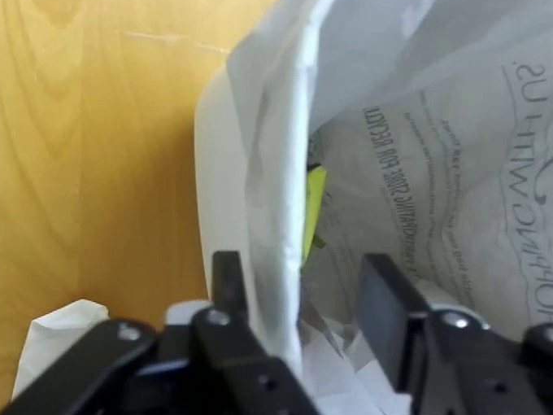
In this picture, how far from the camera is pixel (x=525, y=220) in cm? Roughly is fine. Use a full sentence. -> From where the picture was taken, pixel (x=525, y=220) is about 34 centimeters away.
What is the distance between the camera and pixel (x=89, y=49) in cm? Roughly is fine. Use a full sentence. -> The estimated depth of pixel (x=89, y=49) from the camera is 40 centimeters.
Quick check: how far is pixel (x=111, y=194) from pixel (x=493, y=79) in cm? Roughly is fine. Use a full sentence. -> Taking depth into account, pixel (x=111, y=194) and pixel (x=493, y=79) are 25 centimeters apart.
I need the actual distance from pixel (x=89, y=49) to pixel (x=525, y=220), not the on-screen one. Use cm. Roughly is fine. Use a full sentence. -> The Euclidean distance from pixel (x=89, y=49) to pixel (x=525, y=220) measures 29 centimeters.
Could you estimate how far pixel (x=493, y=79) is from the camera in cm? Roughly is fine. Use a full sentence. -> Relative to the camera, pixel (x=493, y=79) sits at a depth of 35 centimeters.
